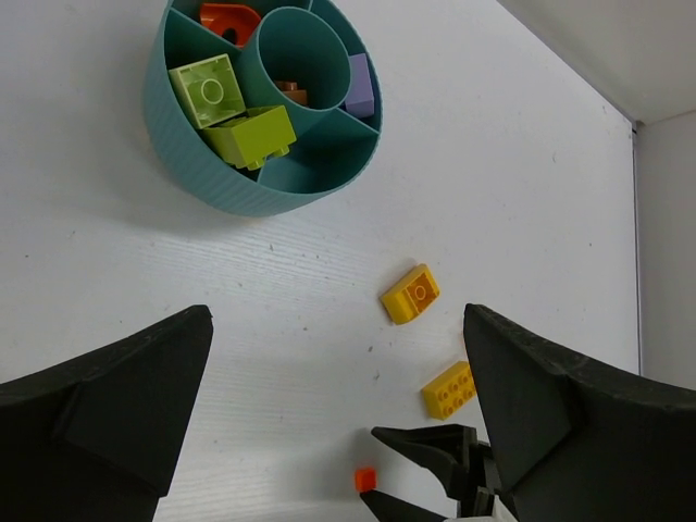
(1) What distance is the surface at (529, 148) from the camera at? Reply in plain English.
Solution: Measured from the camera, the surface at (529, 148) is 58.5 centimeters away.
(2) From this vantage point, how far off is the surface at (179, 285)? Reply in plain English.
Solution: The range from the camera to the surface at (179, 285) is 30.3 centimeters.
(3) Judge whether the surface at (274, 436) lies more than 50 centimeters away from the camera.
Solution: No.
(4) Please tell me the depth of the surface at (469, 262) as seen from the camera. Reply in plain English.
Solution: In camera coordinates, the surface at (469, 262) has a depth of 48.6 centimeters.
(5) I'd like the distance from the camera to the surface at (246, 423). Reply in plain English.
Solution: The surface at (246, 423) has a depth from the camera of 31.9 centimeters.
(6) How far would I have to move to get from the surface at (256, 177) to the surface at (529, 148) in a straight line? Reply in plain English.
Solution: The real-world distance between the surface at (256, 177) and the surface at (529, 148) is approximately 46.7 centimeters.
